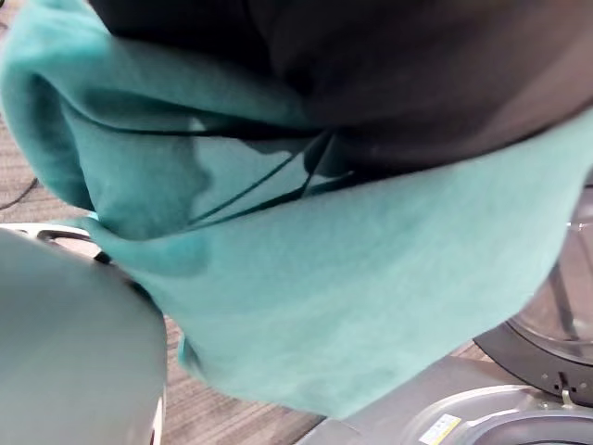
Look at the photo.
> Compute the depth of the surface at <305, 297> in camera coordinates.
The depth is 8 cm.
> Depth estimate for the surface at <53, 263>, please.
Its depth is about 8 cm.
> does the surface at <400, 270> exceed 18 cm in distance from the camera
No
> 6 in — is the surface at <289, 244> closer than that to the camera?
Yes
